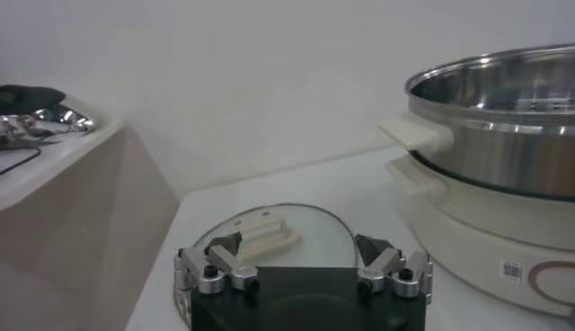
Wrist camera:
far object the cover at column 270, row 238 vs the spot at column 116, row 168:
spot at column 116, row 168
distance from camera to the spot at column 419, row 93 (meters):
0.389
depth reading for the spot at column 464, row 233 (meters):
0.319
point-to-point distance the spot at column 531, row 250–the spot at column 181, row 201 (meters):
0.668
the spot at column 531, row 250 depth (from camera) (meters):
0.274
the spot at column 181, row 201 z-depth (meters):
0.727
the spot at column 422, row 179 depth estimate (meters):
0.326
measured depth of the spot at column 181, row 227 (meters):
0.580
